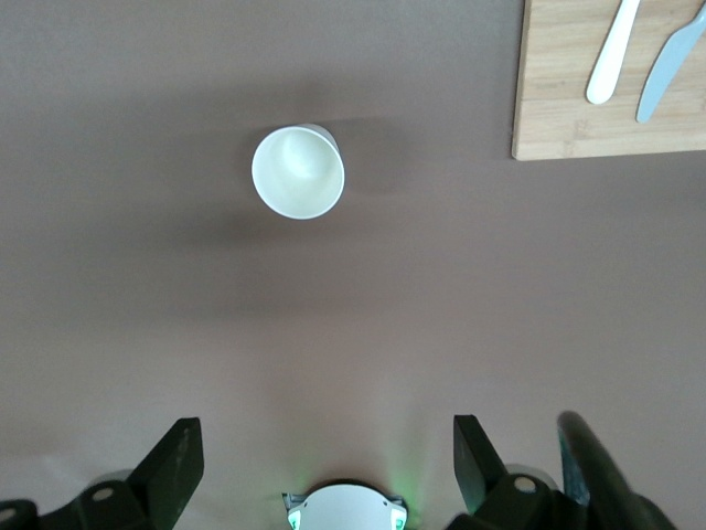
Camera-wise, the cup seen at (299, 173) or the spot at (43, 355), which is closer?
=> the cup seen at (299, 173)
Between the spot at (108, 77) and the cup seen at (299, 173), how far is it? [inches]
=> approximately 7.6 inches
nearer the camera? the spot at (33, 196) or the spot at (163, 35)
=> the spot at (163, 35)
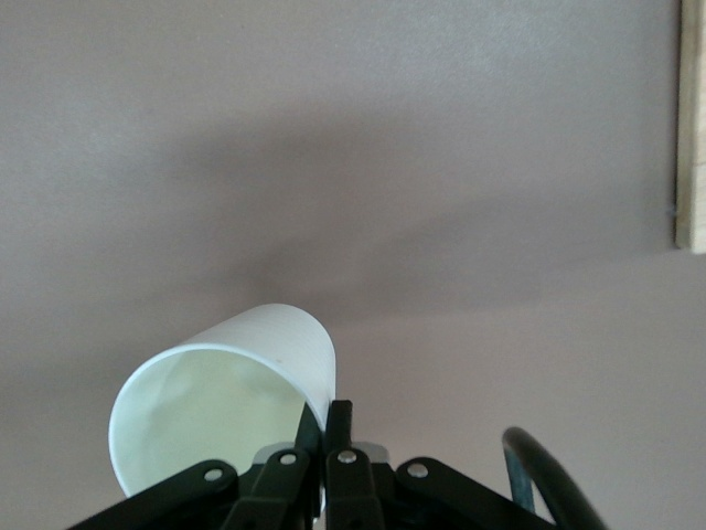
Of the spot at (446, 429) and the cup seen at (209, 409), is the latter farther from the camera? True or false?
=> false
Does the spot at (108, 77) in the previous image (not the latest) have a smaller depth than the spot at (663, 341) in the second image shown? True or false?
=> false
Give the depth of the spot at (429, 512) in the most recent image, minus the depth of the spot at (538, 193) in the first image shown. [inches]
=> -13.1 inches
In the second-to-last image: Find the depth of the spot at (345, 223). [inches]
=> approximately 17.9 inches
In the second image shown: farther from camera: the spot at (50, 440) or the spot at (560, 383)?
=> the spot at (50, 440)
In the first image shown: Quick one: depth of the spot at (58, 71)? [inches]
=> approximately 15.3 inches
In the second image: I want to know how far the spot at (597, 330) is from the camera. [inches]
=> approximately 11.5 inches
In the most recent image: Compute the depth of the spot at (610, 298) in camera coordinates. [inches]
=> approximately 11.1 inches
